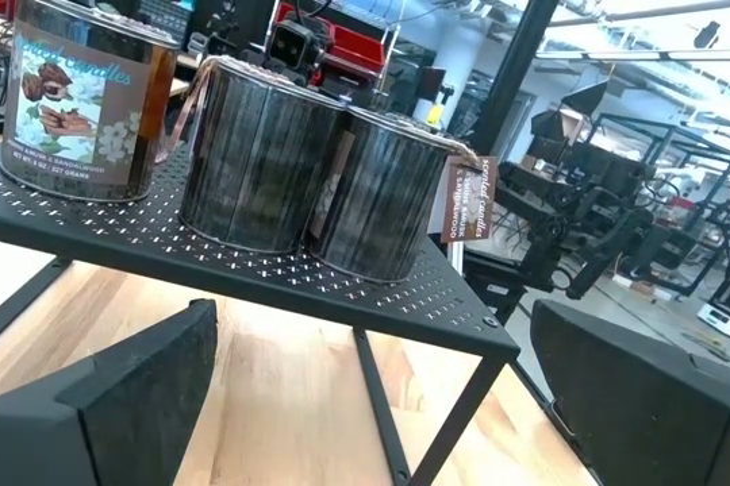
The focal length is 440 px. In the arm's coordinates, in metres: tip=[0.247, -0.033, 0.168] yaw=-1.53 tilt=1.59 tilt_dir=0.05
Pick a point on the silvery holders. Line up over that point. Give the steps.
Silvery holders: at (262, 155)
Spot straight below the gripper: below the image
Error right in the image: about -0.057 m
Error up in the image: about 0.137 m
Image right, in the arm's axes = (cos(yaw), sin(yaw)) = (cos(-1.53), sin(-1.53)) = (0.041, -0.999)
Image up, in the arm's axes = (-sin(yaw), cos(yaw)) = (0.999, 0.041)
Move = error right * image right + error up * image up = -0.057 * (0.041, -0.999) + 0.137 * (0.999, 0.041) = (0.135, 0.063) m
Target = tip + move = (0.247, -0.033) + (0.135, 0.063) = (0.382, 0.030) m
Length of the move = sqrt(0.135^2 + 0.063^2) = 0.149 m
Lined up before moving (within 0.02 m)? 0.149 >= 0.02, so no
